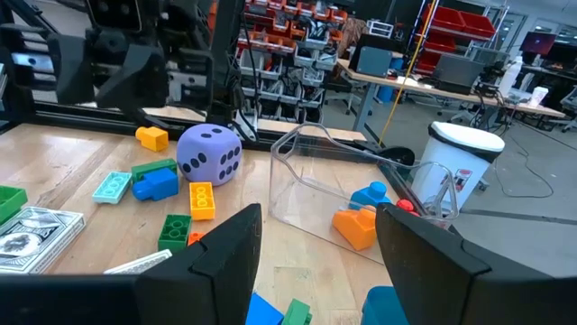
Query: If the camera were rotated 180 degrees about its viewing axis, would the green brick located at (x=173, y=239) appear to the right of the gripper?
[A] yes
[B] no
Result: A
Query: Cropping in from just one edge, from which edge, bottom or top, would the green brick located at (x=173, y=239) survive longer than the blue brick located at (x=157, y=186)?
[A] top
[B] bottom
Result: A
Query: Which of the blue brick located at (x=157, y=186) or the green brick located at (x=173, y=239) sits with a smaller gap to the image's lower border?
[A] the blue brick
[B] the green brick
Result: B
